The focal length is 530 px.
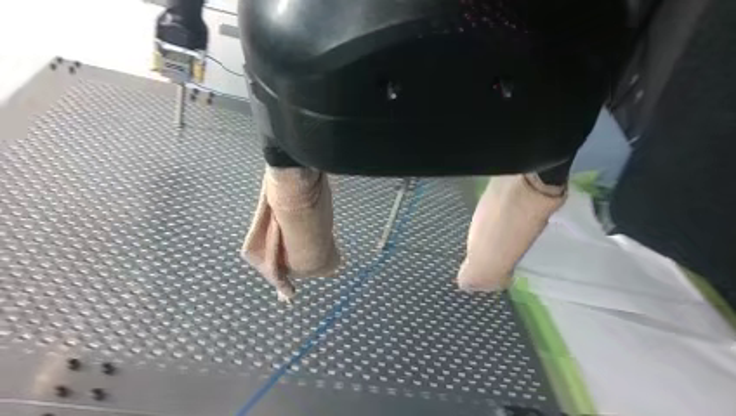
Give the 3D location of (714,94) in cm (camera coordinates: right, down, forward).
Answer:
(60.7, -23.2, 94.2)

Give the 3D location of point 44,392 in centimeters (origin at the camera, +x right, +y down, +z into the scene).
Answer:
(-29.7, 15.2, 47.5)

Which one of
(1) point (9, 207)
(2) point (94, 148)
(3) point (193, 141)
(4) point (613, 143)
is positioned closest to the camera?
(1) point (9, 207)

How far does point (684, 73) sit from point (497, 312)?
1.944 ft

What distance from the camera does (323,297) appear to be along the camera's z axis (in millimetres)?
677

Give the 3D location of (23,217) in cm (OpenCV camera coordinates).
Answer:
(-42.4, -0.8, 64.0)

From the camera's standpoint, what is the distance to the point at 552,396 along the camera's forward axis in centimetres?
65.1

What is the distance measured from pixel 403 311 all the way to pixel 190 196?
34.6 cm

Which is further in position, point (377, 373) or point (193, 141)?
point (193, 141)

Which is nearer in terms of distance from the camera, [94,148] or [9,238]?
[9,238]

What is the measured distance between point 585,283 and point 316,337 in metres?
0.503

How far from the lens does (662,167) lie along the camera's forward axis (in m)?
1.031

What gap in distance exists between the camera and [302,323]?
0.632 meters

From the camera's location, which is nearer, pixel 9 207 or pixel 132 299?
pixel 132 299

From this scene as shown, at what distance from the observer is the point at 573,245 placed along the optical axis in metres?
0.988

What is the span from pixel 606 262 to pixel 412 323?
47.8cm

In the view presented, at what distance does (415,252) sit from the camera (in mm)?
812

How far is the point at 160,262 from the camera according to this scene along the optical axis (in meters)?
0.645

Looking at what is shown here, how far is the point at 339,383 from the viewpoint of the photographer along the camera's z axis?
577mm

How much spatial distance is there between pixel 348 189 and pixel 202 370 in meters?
0.436

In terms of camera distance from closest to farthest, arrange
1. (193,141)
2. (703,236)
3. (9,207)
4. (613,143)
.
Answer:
(9,207) < (193,141) < (703,236) < (613,143)

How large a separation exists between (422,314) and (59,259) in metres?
0.443

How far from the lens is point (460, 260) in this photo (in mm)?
830
